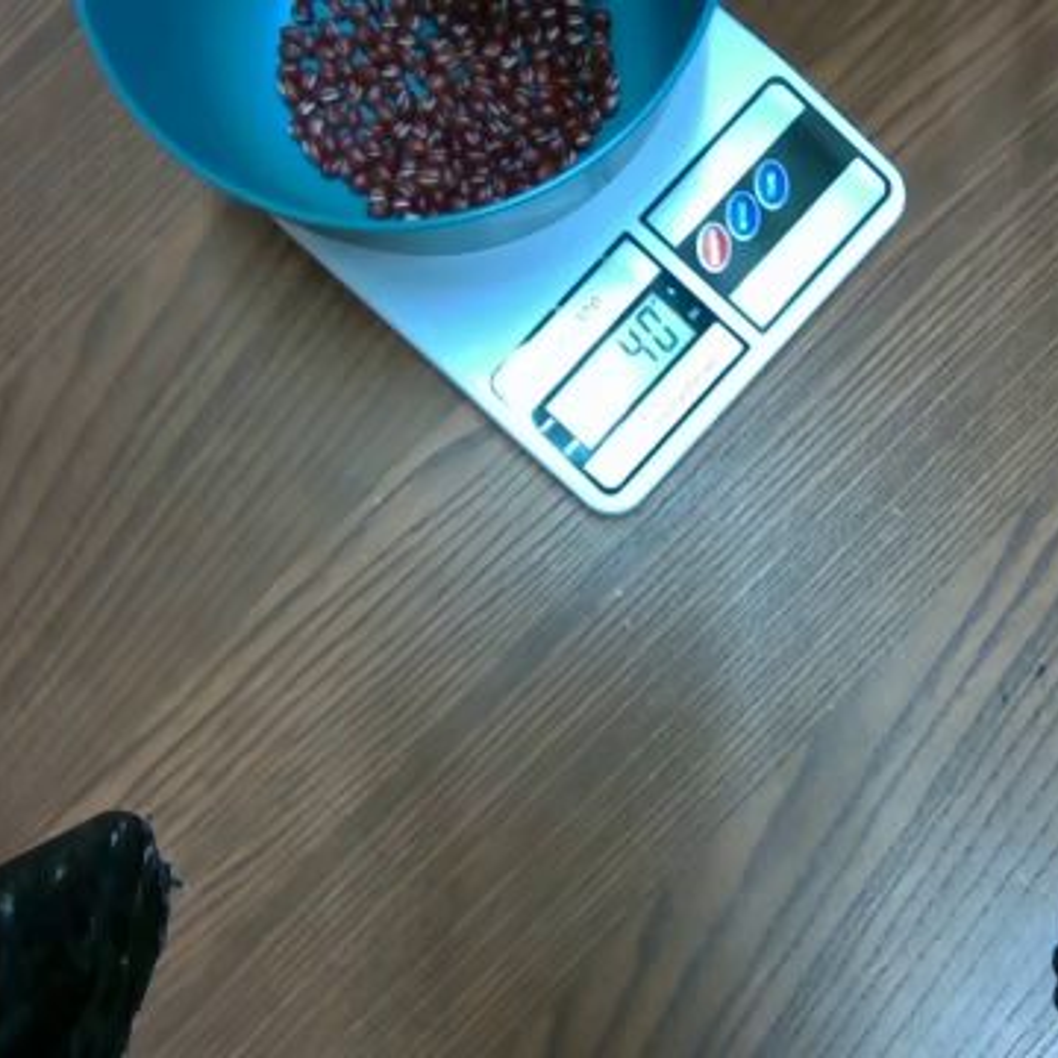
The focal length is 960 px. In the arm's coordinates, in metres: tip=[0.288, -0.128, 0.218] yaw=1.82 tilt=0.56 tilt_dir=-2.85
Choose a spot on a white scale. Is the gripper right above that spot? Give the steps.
White scale: at (603, 327)
Going straight down, the gripper lands at: (643, 704)
Gap right in the image ≈ -0.013 m
Gap up in the image ≈ 0.122 m
Image right, in the arm's axes = (cos(yaw), sin(yaw)) = (cos(1.82), sin(1.82)) = (-0.247, 0.969)
Image up, in the arm's axes = (-sin(yaw), cos(yaw)) = (-0.969, -0.247)
Move = gap right × image right + gap up × image up = -0.013 × (-0.247, 0.969) + 0.122 × (-0.969, -0.247) = (-0.115, -0.043) m
Goal = tip + move = (0.288, -0.128) + (-0.115, -0.043) = (0.173, -0.171) m
Distance to move = √((-0.115)² + (-0.043)²) = 0.123 m
Lined up (within 0.02 m)? 0.123 ≥ 0.02, so no
